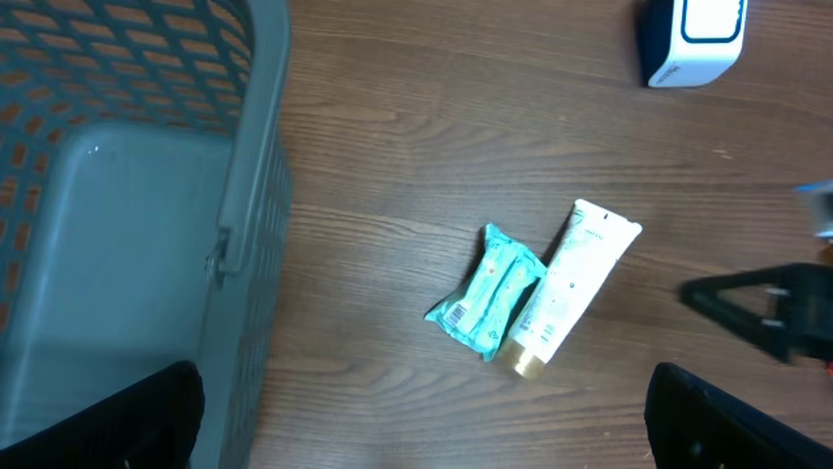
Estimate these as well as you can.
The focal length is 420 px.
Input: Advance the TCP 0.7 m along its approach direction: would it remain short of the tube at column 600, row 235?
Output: no
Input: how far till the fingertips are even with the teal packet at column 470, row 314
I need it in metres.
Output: That'd be 0.290 m.
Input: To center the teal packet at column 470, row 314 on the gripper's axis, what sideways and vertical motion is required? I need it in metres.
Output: Go 0.054 m to the right and 0.196 m down.
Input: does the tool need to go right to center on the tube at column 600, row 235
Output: yes
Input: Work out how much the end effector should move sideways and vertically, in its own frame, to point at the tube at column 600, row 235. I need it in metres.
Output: In the gripper's own frame, pointing the fingers straight at the tube at column 600, row 235 calls for a shift of 0.198 m to the right and 0.130 m down.
